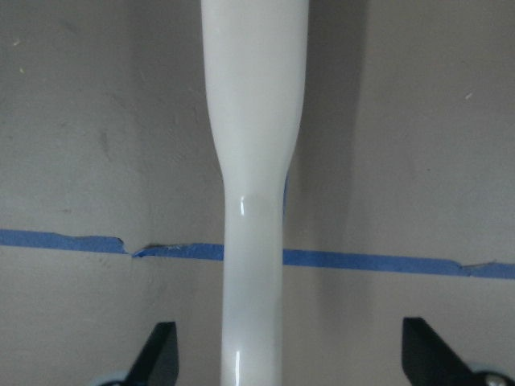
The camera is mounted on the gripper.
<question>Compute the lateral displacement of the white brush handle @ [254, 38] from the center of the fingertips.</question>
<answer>1.3 centimeters left.</answer>
